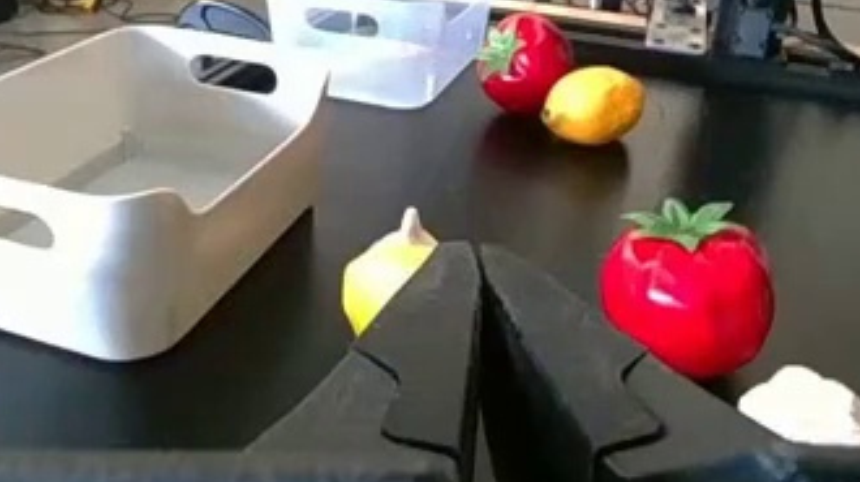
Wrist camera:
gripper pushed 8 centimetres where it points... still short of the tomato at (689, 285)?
yes
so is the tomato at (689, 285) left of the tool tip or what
no
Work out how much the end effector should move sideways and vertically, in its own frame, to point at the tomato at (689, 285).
right by 9.8 centimetres, down by 10.7 centimetres
